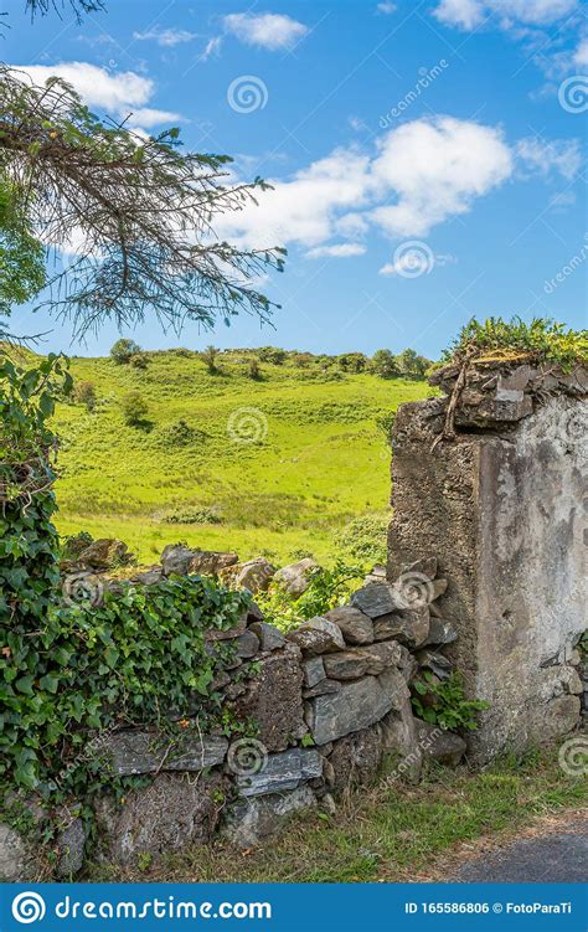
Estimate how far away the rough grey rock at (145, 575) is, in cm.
401.2
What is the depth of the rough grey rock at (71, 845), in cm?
345.7
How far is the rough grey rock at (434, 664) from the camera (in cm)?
523.8
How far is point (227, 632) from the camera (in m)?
4.084
